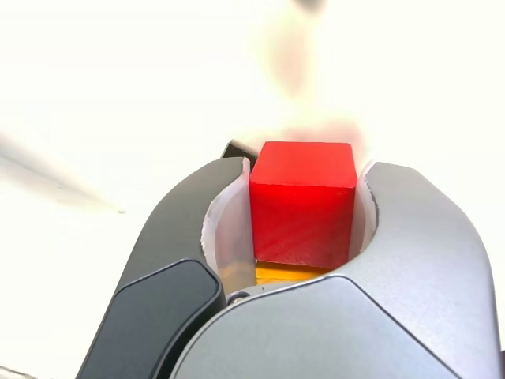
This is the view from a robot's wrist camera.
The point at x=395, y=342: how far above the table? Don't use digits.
Six inches
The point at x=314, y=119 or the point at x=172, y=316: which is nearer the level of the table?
The point at x=314, y=119
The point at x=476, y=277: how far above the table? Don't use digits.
Five inches
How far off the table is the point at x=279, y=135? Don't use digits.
Zero inches
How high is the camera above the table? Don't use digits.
Seven inches
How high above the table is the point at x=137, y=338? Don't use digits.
Six inches
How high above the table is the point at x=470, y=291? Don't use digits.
Six inches
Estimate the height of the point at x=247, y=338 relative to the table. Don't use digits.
Six inches
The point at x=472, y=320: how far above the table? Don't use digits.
Six inches
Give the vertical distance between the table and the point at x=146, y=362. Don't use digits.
Six inches
